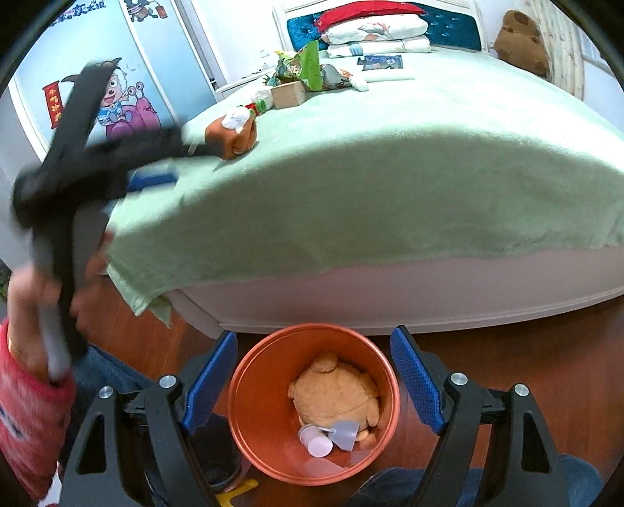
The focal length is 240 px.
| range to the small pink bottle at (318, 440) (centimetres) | 33.7 |
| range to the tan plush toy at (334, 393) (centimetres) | 38.6 |
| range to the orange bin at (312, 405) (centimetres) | 38.9 |
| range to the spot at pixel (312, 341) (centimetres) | 36.9 |
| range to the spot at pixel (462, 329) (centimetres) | 49.7 |
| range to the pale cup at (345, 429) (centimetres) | 34.1 |
